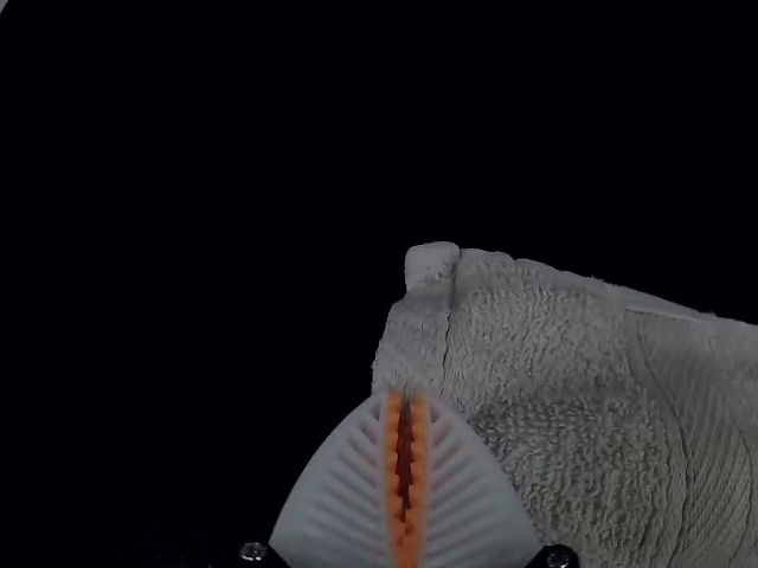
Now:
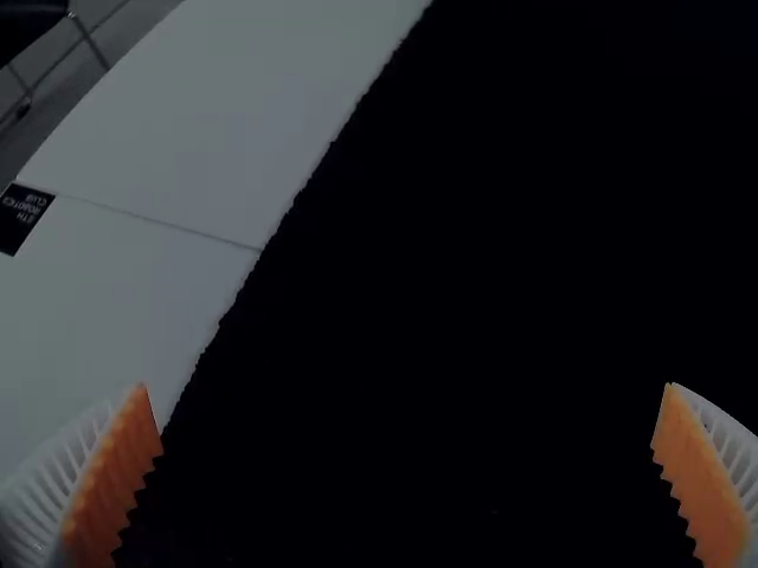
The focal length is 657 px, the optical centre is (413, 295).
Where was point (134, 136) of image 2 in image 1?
out of view
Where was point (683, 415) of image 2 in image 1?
on the gripper
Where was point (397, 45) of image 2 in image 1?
out of view
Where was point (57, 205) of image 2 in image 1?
out of view
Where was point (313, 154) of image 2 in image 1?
out of view
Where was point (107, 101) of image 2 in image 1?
out of view
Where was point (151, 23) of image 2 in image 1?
out of view
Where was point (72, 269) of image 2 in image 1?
out of view
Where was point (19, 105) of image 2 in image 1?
out of view
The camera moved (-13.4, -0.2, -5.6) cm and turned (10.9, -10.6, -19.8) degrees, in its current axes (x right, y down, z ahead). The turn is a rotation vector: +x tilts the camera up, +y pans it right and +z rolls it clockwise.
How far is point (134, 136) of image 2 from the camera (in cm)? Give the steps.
Same point in image 1: out of view, so can't triangulate
Estimated depth ≈ 36.3 cm
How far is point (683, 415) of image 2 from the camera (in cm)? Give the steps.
Same point in image 1: it moves with the camera, so can't triangulate
Estimated depth ≈ 10.2 cm
